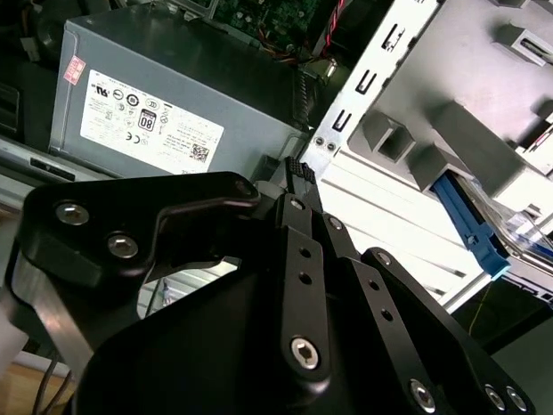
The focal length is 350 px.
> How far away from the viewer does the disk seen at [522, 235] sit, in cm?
I'd estimate 29.2 cm.
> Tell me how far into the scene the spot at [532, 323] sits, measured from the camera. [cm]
That's 170.7 cm.
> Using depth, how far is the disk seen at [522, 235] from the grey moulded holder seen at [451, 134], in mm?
They're about 104 mm apart.
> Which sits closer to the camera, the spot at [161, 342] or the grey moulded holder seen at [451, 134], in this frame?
That would be the spot at [161, 342].
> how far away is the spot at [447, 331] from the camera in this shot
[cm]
Close to 9.4 cm.
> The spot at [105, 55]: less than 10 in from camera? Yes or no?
Yes
